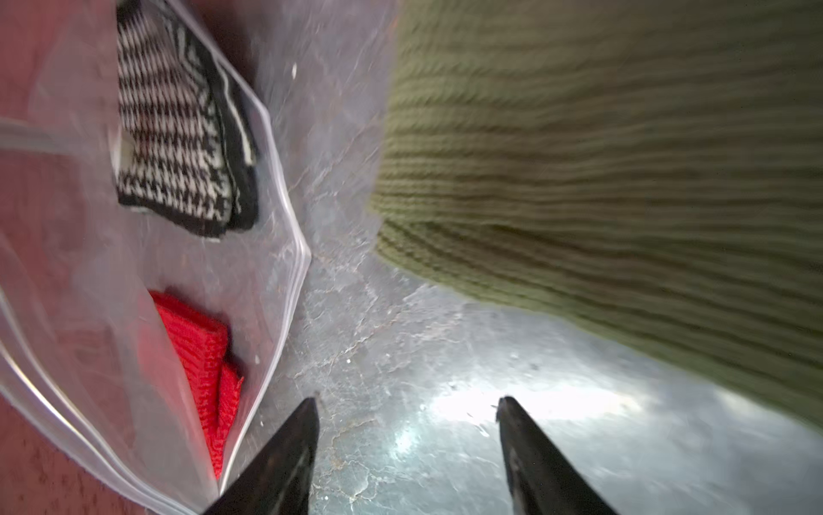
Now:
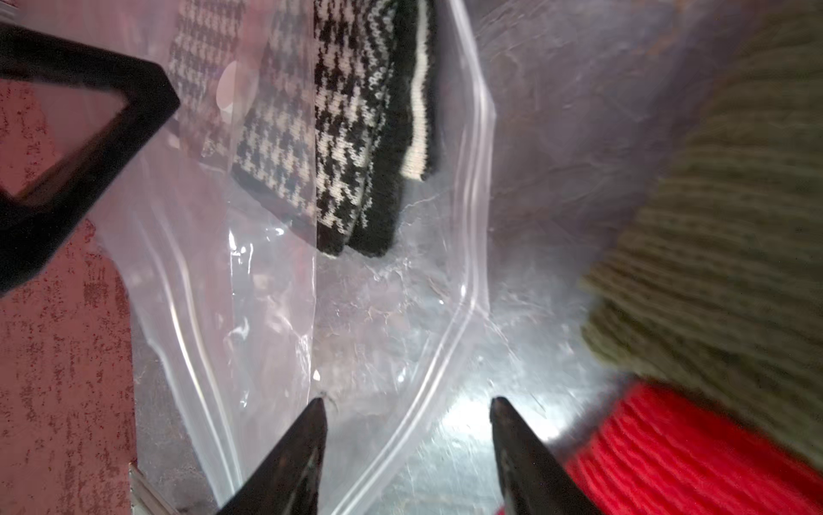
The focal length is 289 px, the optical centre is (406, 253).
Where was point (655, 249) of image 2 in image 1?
[396, 169]
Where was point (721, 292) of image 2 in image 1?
[426, 185]
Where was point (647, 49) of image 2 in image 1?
[392, 36]
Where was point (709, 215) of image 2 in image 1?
[410, 136]
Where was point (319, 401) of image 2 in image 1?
on the gripper
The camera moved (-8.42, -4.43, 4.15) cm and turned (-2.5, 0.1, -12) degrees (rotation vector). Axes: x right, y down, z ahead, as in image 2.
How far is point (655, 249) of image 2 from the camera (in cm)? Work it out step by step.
Match in image 1: (396, 169)
Lens distortion: small
Without the rotation = (396, 169) rotated by (2.5, -0.1, 12) degrees = (415, 155)
Parallax in x = 415 - 655 = -240 px
Pixels from centre = 415 - 406 = 9 px
Depth = (focal length * move right - pixels from centre * move ahead) / parallax = (289 * (-8.42) - 9 * 4.15) / (-240) = (-2433.38 - 37.35) / (-240) = -2470.73 / (-240) = 10.3 cm
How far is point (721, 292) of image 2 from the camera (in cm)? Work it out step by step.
Match in image 1: (426, 185)
Lens distortion: small
Without the rotation = (426, 185) rotated by (2.5, -0.1, 12) degrees = (441, 177)
Parallax in x = 441 - 721 = -280 px
Pixels from centre = 441 - 406 = 35 px
Depth = (focal length * move right - pixels from centre * move ahead) / parallax = (289 * (-8.42) - 35 * 4.15) / (-280) = (-2433.38 - 145.25) / (-280) = -2578.63 / (-280) = 9.2 cm
